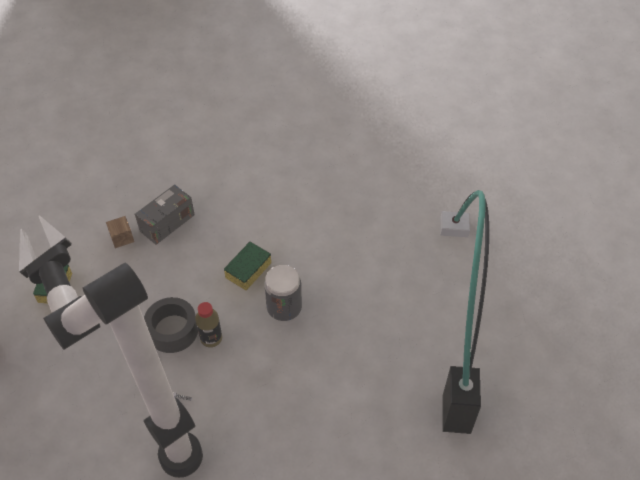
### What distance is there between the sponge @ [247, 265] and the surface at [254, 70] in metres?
0.69 metres

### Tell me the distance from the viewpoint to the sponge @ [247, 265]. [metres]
1.80 metres

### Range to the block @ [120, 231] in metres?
1.85 metres

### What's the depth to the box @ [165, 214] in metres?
1.85 metres

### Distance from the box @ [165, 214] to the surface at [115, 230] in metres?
0.12 metres

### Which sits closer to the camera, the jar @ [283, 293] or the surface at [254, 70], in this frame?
the jar @ [283, 293]

